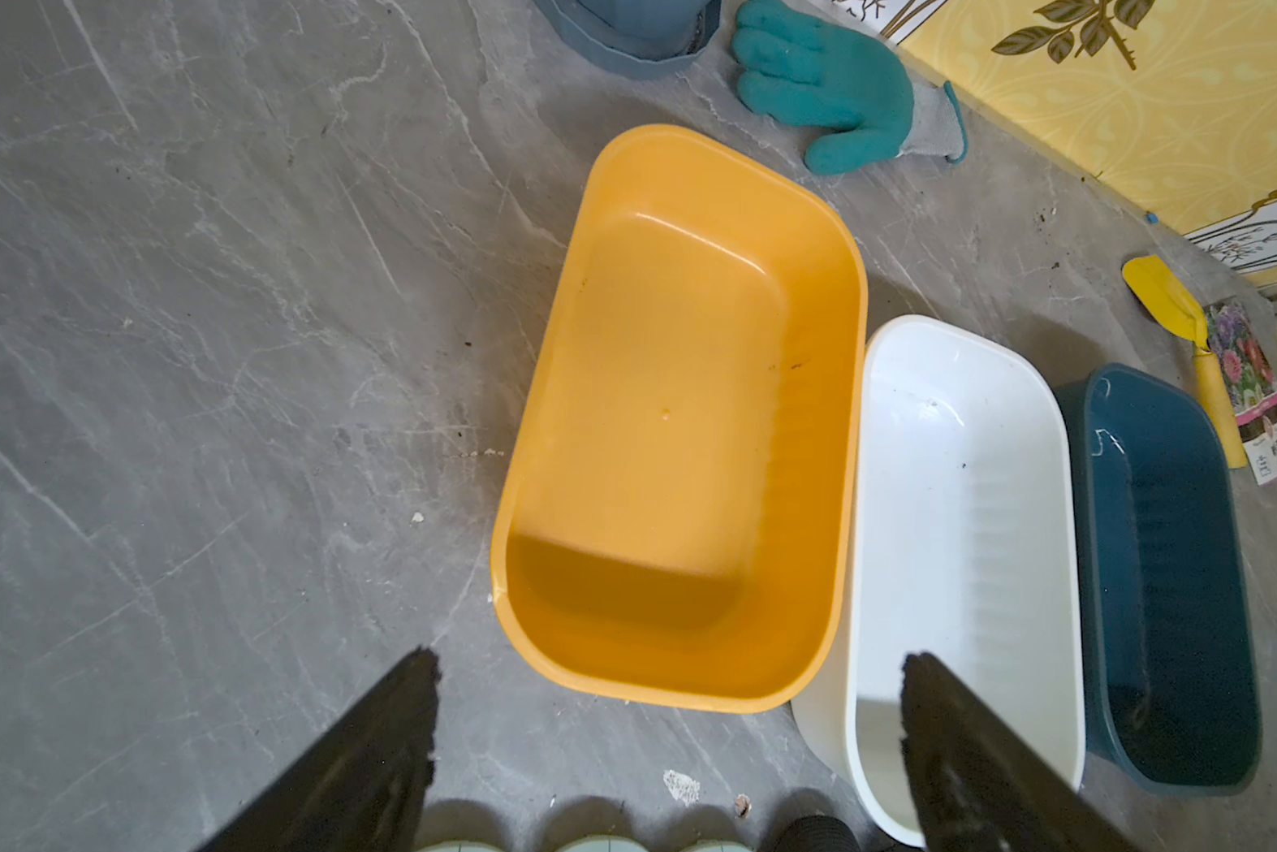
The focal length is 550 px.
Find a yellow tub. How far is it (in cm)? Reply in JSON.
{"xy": [675, 503], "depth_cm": 30.0}
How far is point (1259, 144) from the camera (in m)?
0.508
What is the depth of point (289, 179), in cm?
26.1
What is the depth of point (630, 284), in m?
0.314
